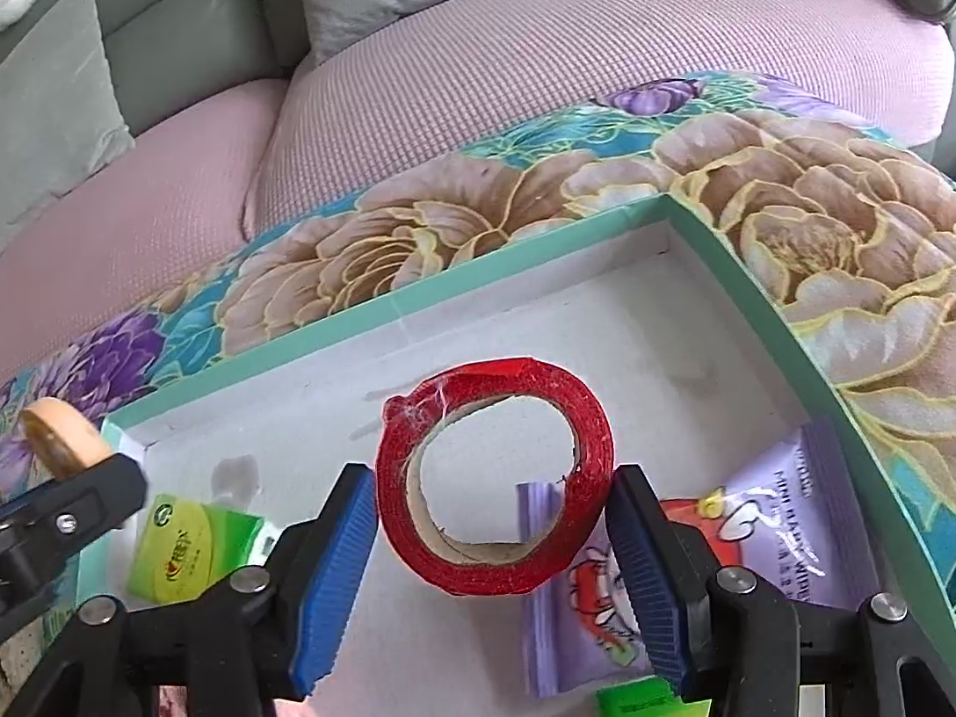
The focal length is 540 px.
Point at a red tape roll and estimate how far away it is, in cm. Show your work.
Position in the image: (464, 568)
Opposite edges: (487, 361), (503, 594)
Span in pixels = √((503 - 487)² + (594 - 361)²) = 234 px
Real span ≈ 5.3 cm
Distance from the camera = focal length · real span / span in pixels = 540 · 5.3 / 234 = 12.2 cm
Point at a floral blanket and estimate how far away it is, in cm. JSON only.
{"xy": [937, 362], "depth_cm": 14.4}
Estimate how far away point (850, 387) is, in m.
0.158
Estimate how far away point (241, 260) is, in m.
0.339
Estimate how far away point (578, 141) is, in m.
0.307
